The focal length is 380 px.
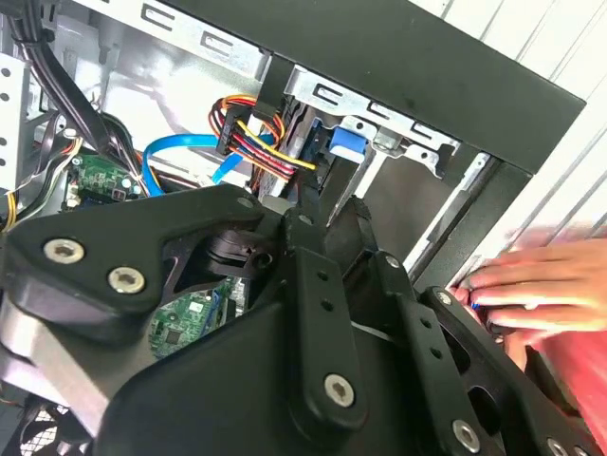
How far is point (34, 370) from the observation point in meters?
0.07

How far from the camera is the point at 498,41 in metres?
0.31

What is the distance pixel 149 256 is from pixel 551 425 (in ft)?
0.31

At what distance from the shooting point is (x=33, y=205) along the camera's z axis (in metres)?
0.33

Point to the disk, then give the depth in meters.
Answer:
(346,142), 0.177 meters

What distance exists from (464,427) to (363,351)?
24 millimetres

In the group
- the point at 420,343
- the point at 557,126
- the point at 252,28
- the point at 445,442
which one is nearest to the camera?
the point at 445,442

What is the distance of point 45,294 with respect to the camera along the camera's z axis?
0.06 metres

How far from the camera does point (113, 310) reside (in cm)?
6.2

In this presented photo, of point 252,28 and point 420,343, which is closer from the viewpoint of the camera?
point 420,343

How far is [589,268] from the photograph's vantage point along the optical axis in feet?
1.20

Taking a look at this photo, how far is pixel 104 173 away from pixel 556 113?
325mm

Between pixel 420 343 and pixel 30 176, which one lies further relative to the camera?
pixel 30 176

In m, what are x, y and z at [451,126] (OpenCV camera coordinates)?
(0.064, -0.042, 0.160)

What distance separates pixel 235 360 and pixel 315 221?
0.206 ft

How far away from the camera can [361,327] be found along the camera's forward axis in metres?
0.09

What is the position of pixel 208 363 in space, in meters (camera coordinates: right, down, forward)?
(-0.016, 0.024, 0.064)

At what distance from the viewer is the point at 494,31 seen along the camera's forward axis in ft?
1.00
